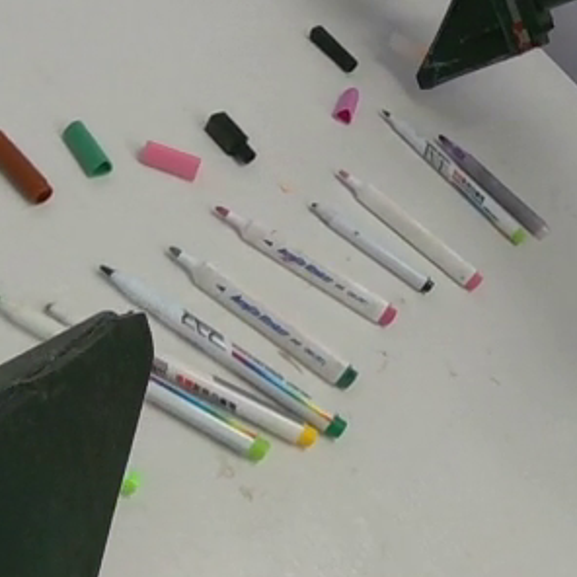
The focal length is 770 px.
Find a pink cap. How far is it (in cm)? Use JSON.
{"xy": [160, 156], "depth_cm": 41.0}
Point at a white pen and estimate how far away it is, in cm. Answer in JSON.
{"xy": [420, 143], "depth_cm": 54.4}
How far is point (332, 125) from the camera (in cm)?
51.6
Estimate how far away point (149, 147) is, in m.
0.409
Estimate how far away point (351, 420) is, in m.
0.370
